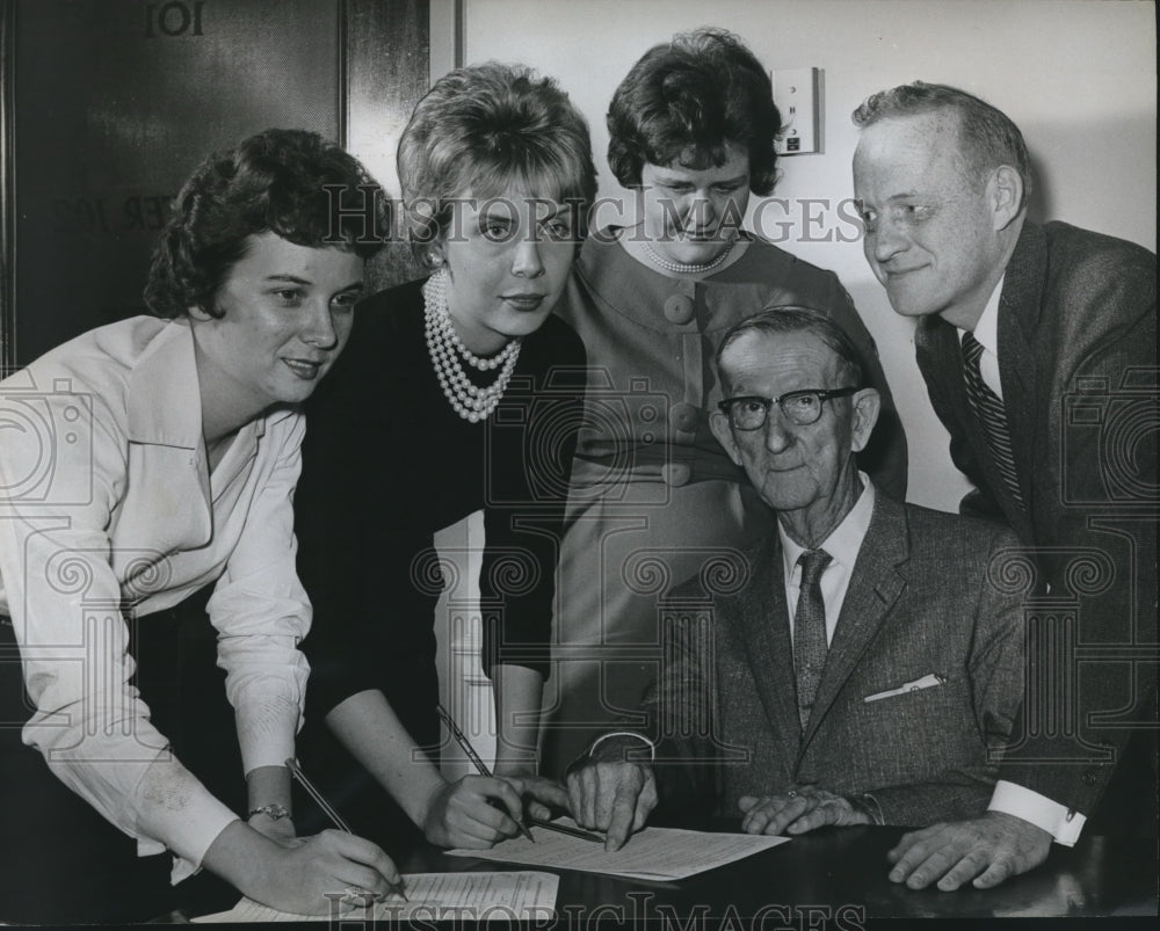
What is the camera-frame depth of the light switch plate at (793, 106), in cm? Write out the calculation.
Edges: (796, 68), (803, 155)
Real size across the line of sight: about 16.7 cm
Size in pixels = sqrt((803 - 796)^2 + (155 - 68)^2) = 87 px
Focal length: about 1270 px
Depth = focal length * real size / size in pixels = 1270 * 16.7 / 87 = 243.8 cm
